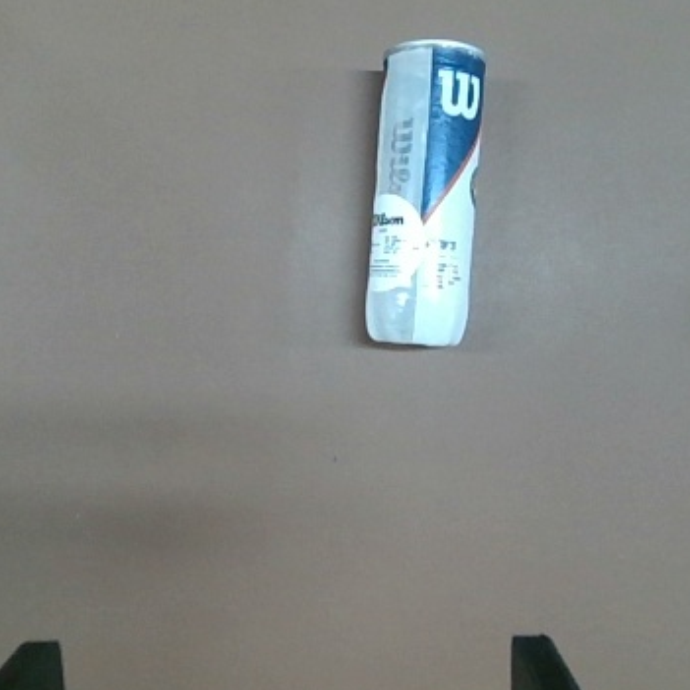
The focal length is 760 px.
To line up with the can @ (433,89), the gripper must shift right.
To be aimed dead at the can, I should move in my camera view up.
